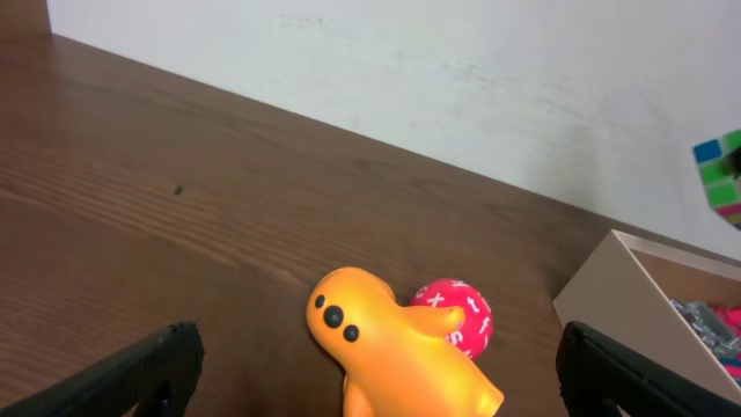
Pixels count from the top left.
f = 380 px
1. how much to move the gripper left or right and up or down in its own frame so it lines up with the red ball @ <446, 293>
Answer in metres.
0.054 metres to the right, 0.104 metres down
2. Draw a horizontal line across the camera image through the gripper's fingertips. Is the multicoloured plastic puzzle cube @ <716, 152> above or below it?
above
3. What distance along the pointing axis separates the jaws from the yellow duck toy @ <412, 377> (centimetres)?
8.1 centimetres
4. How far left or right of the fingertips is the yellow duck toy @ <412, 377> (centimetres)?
2.3 centimetres to the right
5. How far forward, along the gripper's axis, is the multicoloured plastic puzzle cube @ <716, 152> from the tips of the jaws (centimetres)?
19.7 centimetres
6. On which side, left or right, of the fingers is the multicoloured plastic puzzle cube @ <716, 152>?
right
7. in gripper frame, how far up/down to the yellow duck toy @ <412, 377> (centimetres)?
11.0 centimetres down
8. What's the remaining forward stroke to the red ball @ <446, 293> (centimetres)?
15.0 centimetres
